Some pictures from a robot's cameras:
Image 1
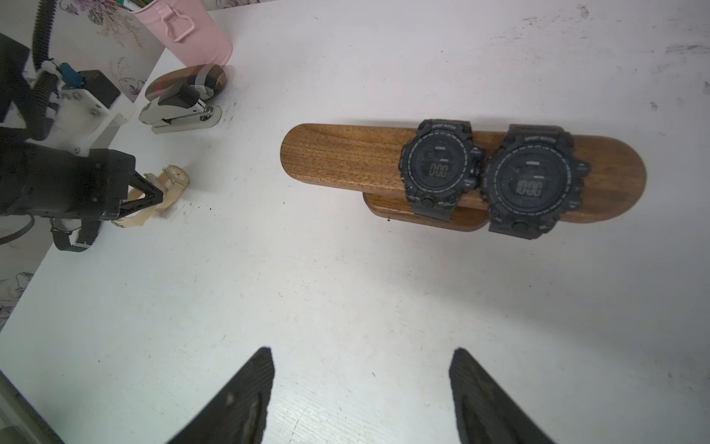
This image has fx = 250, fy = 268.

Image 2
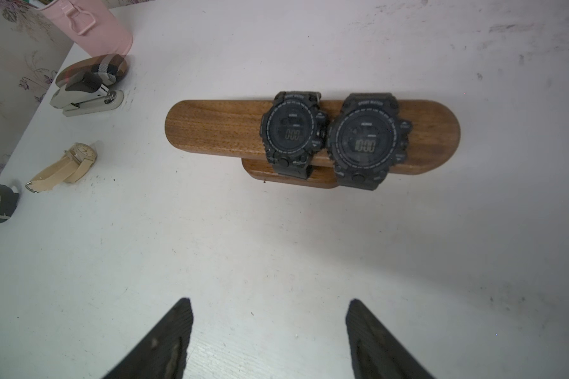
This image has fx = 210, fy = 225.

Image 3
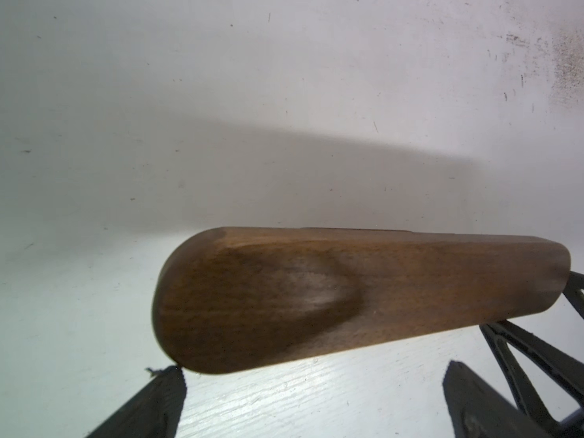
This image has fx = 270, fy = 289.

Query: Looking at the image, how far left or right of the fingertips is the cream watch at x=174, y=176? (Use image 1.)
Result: 0.270m left
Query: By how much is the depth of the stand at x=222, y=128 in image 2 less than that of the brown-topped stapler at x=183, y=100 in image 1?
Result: 0.168m
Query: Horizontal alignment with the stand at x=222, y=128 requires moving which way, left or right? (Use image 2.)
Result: left
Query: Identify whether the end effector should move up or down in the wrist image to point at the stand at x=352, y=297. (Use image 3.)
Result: up
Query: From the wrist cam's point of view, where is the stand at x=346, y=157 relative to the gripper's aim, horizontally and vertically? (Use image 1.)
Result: 0.010m left; 0.039m up
